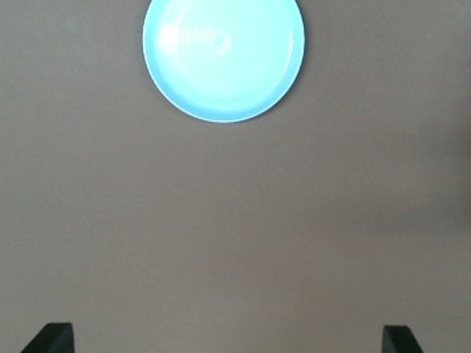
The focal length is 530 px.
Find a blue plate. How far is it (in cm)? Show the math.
Position in the image: (224, 27)
Opposite edges: (143, 39), (304, 39)
Apparent size = 304 - 143 = 161 px
True size ≈ 18.4 cm
Depth = focal length * true size / apparent size = 530 * 18.4 / 161 = 60.6 cm
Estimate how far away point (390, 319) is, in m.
0.659
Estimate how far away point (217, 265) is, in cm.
65.7
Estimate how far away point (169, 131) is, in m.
0.633
